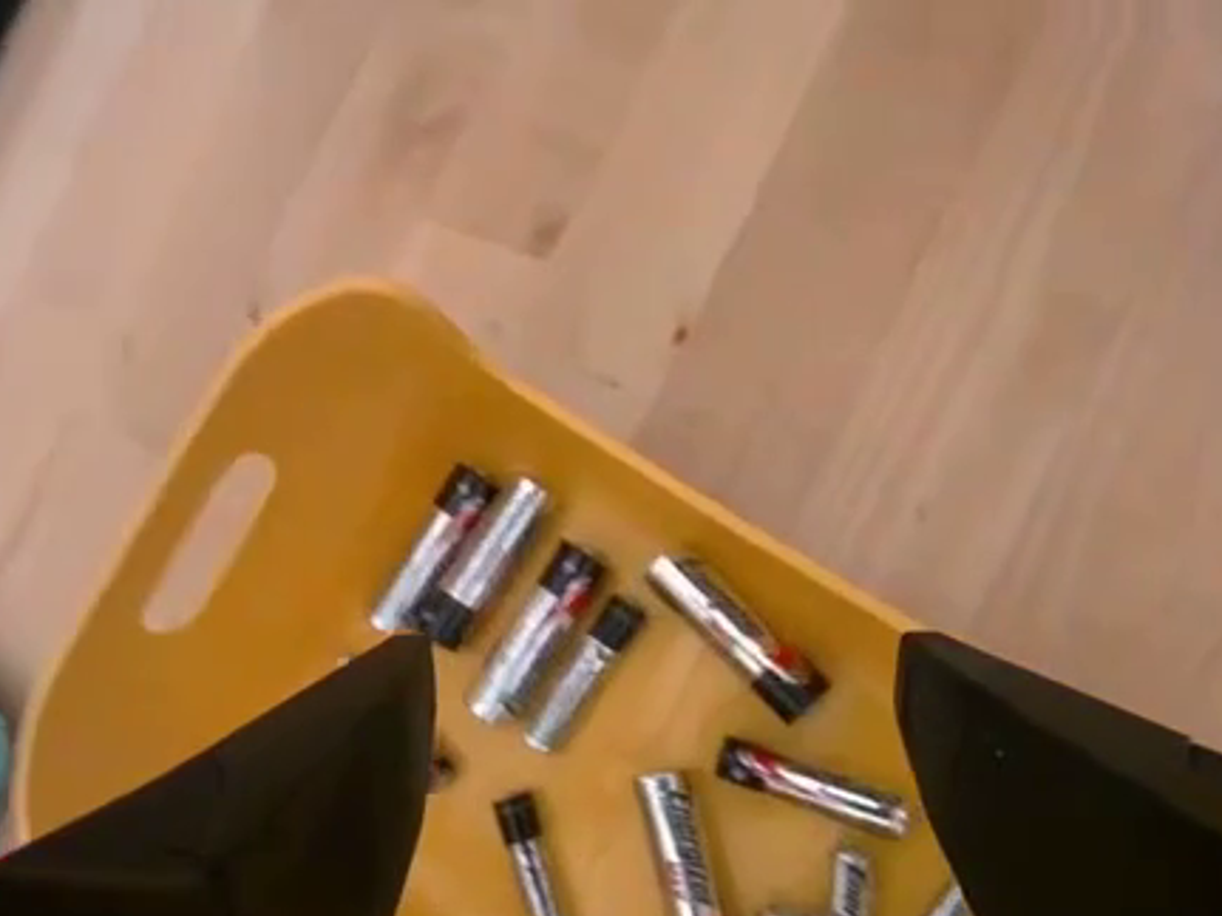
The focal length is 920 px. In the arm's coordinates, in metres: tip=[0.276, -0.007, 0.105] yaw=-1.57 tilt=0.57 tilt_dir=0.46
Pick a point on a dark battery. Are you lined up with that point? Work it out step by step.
Dark battery: at (749, 764)
Spot straight below the gripper: (749, 676)
Error right in the picture ≈ 0.000 m
Error up in the picture ≈ -0.019 m
Picture right, in the arm's axes = (cos(yaw), sin(yaw)) = (cos(-1.57), sin(-1.57)) = (0.001, -1.000)
Picture up, in the arm's axes = (-sin(yaw), cos(yaw)) = (1.000, 0.001)
Move = error right · picture right + error up · picture up = 0.000 · (0.001, -1.000) + (-0.019) · (1.000, 0.001) = (-0.019, 0.000) m
Goal = tip + move = (0.276, -0.007) + (-0.019, 0.000) = (0.257, -0.007) m
Distance to move = √((-0.019)² + 0.000²) = 0.019 m
Lined up (within 0.02 m)? 0.019 < 0.02, so yes
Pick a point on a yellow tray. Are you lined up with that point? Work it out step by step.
Yellow tray: at (364, 395)
Spot straight below the gripper: (749, 676)
Error right in the picture ≈ -0.078 m
Error up in the picture ≈ 0.060 m
Picture right, in the arm's axes = (cos(yaw), sin(yaw)) = (cos(-1.57), sin(-1.57)) = (0.001, -1.000)
Picture up, in the arm's axes = (-sin(yaw), cos(yaw)) = (1.000, 0.001)
Move = error right · picture right + error up · picture up = -0.078 · (0.001, -1.000) + 0.060 · (1.000, 0.001) = (0.060, 0.078) m
Goal = tip + move = (0.276, -0.007) + (0.060, 0.078) = (0.336, 0.071) m
Distance to move = √(0.060² + 0.078²) = 0.098 m
Lined up (within 0.02 m)? 0.098 ≥ 0.02, so no
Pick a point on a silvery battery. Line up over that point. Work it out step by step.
Silvery battery: at (466, 494)
Spot straight below the gripper: (749, 676)
Error right in the picture ≈ -0.066 m
Error up in the picture ≈ 0.043 m
Picture right, in the arm's axes = (cos(yaw), sin(yaw)) = (cos(-1.57), sin(-1.57)) = (0.001, -1.000)
Picture up, in the arm's axes = (-sin(yaw), cos(yaw)) = (1.000, 0.001)
Move = error right · picture right + error up · picture up = -0.066 · (0.001, -1.000) + 0.043 · (1.000, 0.001) = (0.043, 0.066) m
Goal = tip + move = (0.276, -0.007) + (0.043, 0.066) = (0.319, 0.059) m
Distance to move = √(0.043² + 0.066²) = 0.079 m
Lined up already (within 0.02 m)? 0.079 ≥ 0.02, so no
